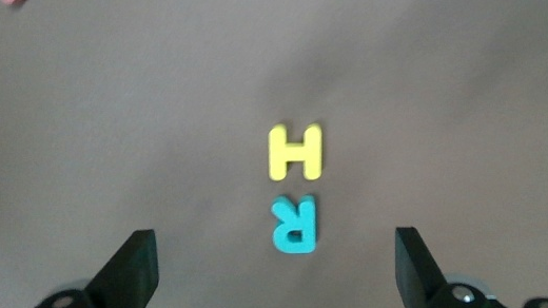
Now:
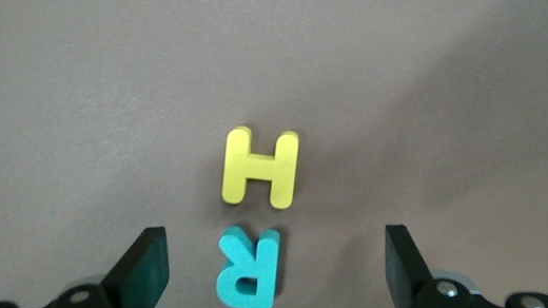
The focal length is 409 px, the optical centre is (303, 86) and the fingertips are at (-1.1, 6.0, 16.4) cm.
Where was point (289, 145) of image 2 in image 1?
[314, 135]
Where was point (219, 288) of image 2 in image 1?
[275, 240]
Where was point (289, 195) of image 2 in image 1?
[318, 170]
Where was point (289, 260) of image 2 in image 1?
[323, 214]
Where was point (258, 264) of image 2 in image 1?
[301, 220]
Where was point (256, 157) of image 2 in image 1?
[291, 145]
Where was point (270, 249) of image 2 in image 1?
[308, 209]
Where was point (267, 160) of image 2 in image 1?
[299, 147]
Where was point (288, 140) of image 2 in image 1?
[313, 131]
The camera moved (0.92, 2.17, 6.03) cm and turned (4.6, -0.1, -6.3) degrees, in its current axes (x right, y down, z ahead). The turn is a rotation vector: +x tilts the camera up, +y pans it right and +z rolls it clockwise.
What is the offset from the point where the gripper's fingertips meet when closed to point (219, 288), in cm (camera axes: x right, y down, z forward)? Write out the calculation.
Same point in image 1: (275, 240)
Lens distortion: small
Corrected for the turn = (275, 240) rotated by (-4.6, 0.1, 6.3) degrees = (256, 274)
Parallax in x = 256 − 219 = 37 px
Pixels from centre = 256 − 303 = -47 px
Depth = (focal length × move right − pixels from centre × move ahead) / parallax = (409 × 0.92 − (-47) × 6.03) / 37 = (376.28 − (-283.41)) / 37 = 659.69 / 37 = 17.8 cm
Right of the camera = (x − centre x) × depth / focal length = (219 − 303) × 17.8 / 409 = -3.7 cm
Down from the camera = (y − centre y) × depth / focal length = (288 − 86) × 17.8 / 409 = 8.8 cm
Offset = (right, down, depth) − fingertips = (-3.7, 8.8, 17.8) − (-1.1, 6.0, 16.4) = (-2.6, 2.8, 1.4) cm
If I closed now, would that point be between the fingertips? no
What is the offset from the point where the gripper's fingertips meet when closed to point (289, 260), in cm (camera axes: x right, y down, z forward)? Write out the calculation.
Same point in image 1: (323, 214)
Lens distortion: small
Corrected for the turn = (323, 214) rotated by (-4.6, 0.1, 6.3) degrees = (308, 253)
Parallax in x = 308 − 289 = 19 px
Pixels from centre = 308 − 303 = 5 px
Depth = (focal length × move right − pixels from centre × move ahead) / parallax = (409 × 0.92 − 5 × 6.03) / 19 = (376.28 − 30.15) / 19 = 346.13 / 19 = 18.2 cm
Right of the camera = (x − centre x) × depth / focal length = (289 − 303) × 18.2 / 409 = -0.6 cm
Down from the camera = (y − centre y) × depth / focal length = (260 − 86) × 18.2 / 409 = 7.7 cm
Offset = (right, down, depth) − fingertips = (-0.6, 7.7, 18.2) − (-1.1, 6.0, 16.4) = (0.5, 1.7, 1.8) cm
If I closed now, would that point be between the fingertips? no
